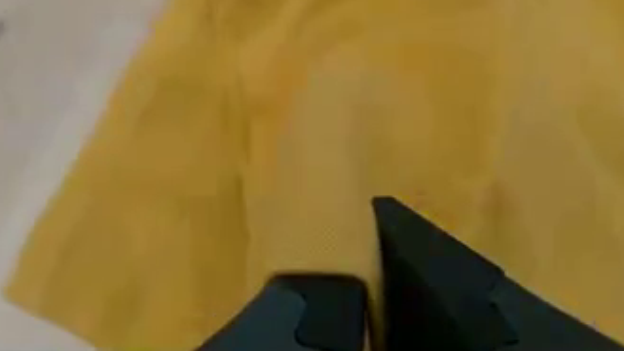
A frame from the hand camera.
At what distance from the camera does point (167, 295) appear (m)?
0.229
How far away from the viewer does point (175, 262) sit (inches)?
9.1
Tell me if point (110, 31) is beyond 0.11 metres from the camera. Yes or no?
yes
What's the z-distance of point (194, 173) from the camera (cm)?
23.6
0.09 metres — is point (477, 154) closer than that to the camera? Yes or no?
no
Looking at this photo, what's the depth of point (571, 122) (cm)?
22.2
